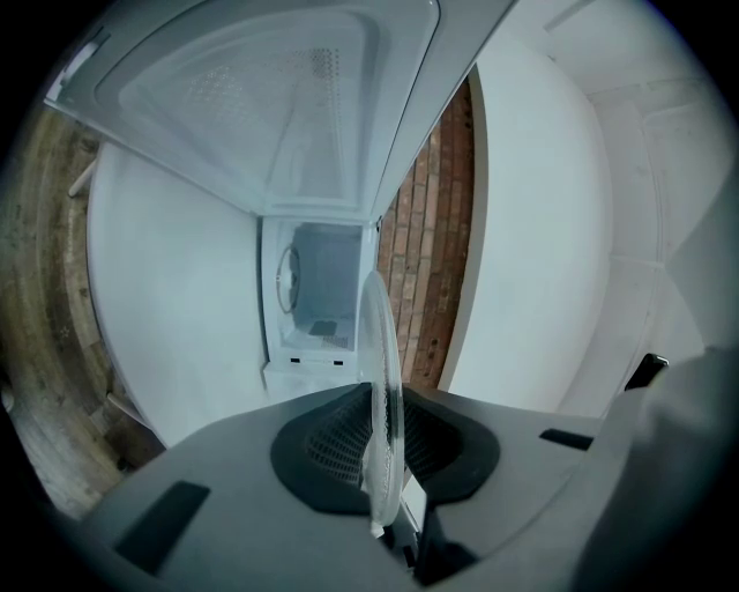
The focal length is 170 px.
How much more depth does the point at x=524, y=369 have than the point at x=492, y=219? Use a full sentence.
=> The additional distance from the camera to the point at x=524, y=369, beyond the point at x=492, y=219, is 0.219 m.
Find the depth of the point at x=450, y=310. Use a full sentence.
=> The point at x=450, y=310 lies at roughly 0.780 m from the camera.
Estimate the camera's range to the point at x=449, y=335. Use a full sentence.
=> The estimated depth of the point at x=449, y=335 from the camera is 0.812 m.
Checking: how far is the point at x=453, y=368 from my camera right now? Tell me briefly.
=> The point at x=453, y=368 is at a depth of 0.700 m.
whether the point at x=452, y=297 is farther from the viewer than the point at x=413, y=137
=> yes
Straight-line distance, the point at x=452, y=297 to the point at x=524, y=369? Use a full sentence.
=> The distance of the point at x=452, y=297 from the point at x=524, y=369 is about 0.672 m.
